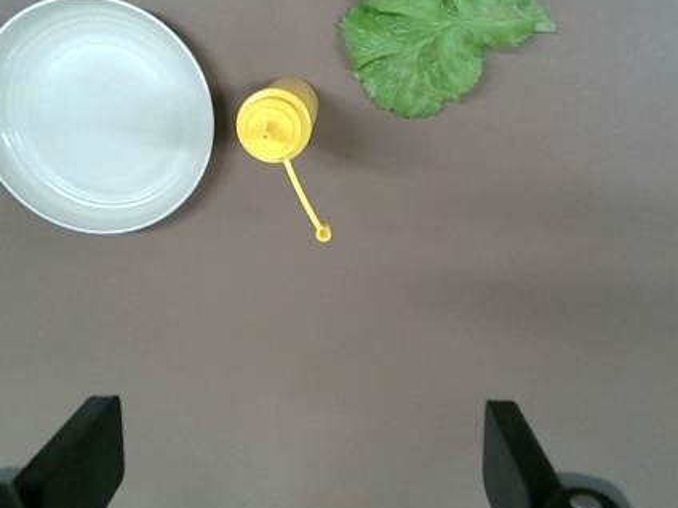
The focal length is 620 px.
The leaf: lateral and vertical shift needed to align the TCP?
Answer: 70mm to the right, 142mm up
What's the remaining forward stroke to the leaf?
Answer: 361mm
